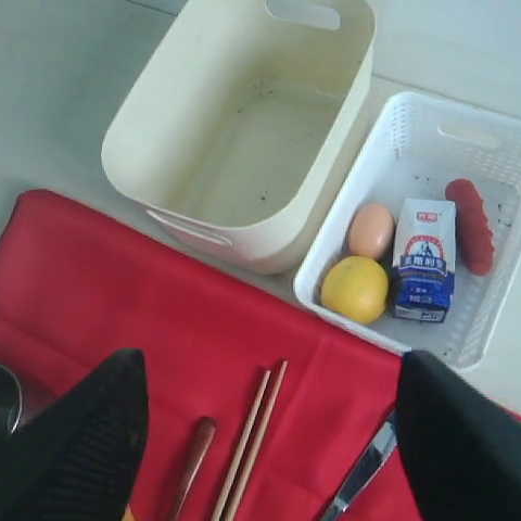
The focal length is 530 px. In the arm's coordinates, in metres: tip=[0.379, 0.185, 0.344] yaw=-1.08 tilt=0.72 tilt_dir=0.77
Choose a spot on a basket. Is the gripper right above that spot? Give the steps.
Basket: pixel (428, 141)
Spot straight below the gripper: (363, 414)
Offset right in the image ≈ 0.073 m
Offset up in the image ≈ 0.248 m
Image right, in the arm's axes = (cos(yaw), sin(yaw)) = (cos(-1.08), sin(-1.08)) = (0.471, -0.882)
Image up, in the arm's axes = (-sin(yaw), cos(yaw)) = (0.882, 0.471)
Move = offset right × image right + offset up × image up = 0.073 × (0.471, -0.882) + 0.248 × (0.882, 0.471) = (0.253, 0.052) m
Target = tip + move = (0.379, 0.185) + (0.253, 0.052) = (0.632, 0.237) m
Distance to move = √(0.253² + 0.052²) = 0.258 m
Lined up (within 0.02 m)? 0.258 ≥ 0.02, so no
